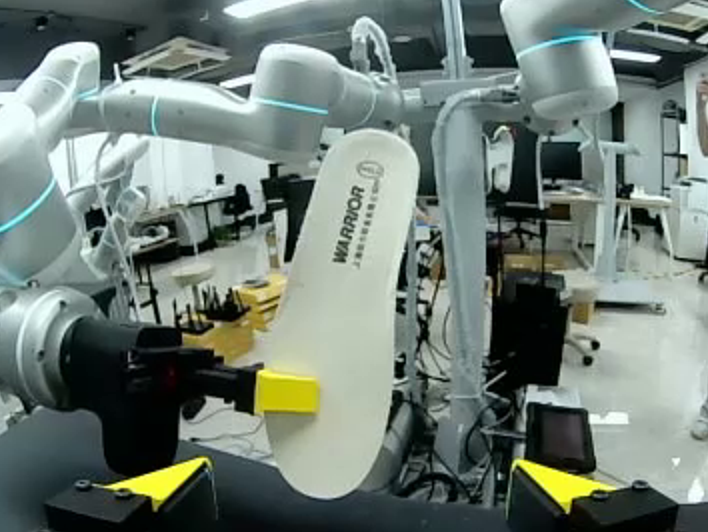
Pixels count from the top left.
(1) What's the distance to the spot at [241, 261] from the camera position? Tell me briefly.
Solution: 501.7cm, roughly.
(2) How far would I have to move to get from the spot at [523, 175] to the spot at [651, 145] in a straight line? Tell me briefly.
Solution: The distance is about 537.0cm.
(3) How much greater is the camera distance to the spot at [651, 145] than to the spot at [483, 199]? Tell me briefly.
Solution: Depth difference is 367.0cm.
(4) Compare the spot at [353, 87] with the spot at [163, 369]: which one is closer to the camera? Tell me briefly.
Solution: Looks like the spot at [163, 369].
(5) Which is closer: the spot at [345, 17], the spot at [523, 175]? Tell me briefly.
Solution: The spot at [523, 175] is nearer.
(6) From the spot at [241, 261], how far is the spot at [345, 17]? Tell me briefly.
Solution: 318.7cm
